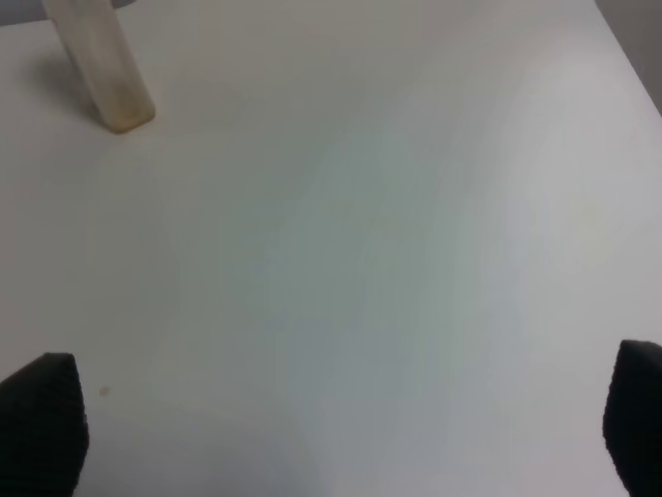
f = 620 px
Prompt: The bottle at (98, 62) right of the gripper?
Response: no

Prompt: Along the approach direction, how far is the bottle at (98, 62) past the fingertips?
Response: approximately 38.0 centimetres

